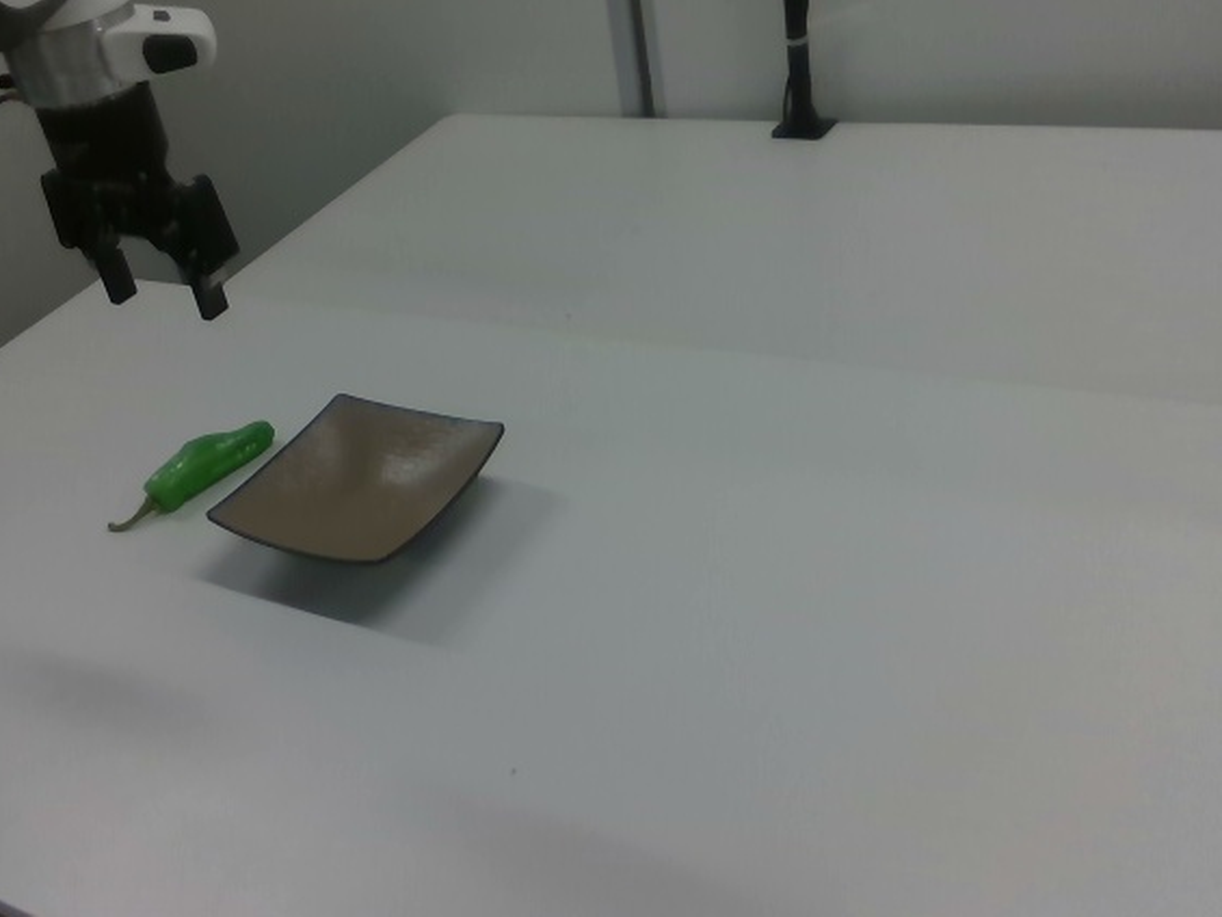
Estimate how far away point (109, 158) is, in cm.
85.7
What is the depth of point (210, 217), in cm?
88.3
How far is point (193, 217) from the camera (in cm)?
87.1
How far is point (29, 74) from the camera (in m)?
0.82
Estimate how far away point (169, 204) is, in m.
0.90
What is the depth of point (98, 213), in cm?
90.6
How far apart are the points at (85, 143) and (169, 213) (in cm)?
7.8
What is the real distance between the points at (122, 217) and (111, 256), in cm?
7.4
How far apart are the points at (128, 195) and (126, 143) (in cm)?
4.6
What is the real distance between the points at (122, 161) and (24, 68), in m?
0.08
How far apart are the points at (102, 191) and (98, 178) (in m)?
0.04
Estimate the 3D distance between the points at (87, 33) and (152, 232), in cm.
14.0
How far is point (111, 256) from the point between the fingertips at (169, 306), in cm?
5.7
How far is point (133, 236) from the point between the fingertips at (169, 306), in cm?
6.4
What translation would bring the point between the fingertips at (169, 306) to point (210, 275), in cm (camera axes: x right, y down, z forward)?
4.2, -1.8, -4.7
